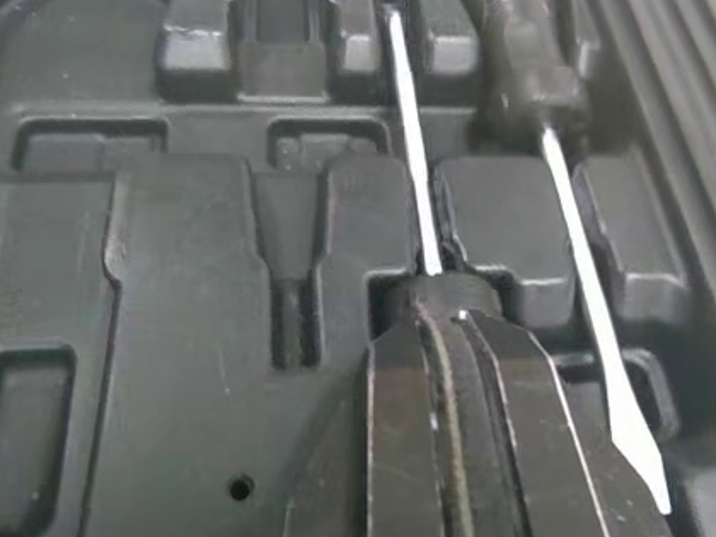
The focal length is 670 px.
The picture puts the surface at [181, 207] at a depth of 10.6 centimetres.
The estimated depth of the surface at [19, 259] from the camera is 11.1 centimetres.
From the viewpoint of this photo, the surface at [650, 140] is 11.2 centimetres away.
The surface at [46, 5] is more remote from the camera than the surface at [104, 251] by 3.7 centimetres.
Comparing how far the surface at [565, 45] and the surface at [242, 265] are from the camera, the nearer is the surface at [242, 265].
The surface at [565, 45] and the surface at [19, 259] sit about 10.5 centimetres from each other.
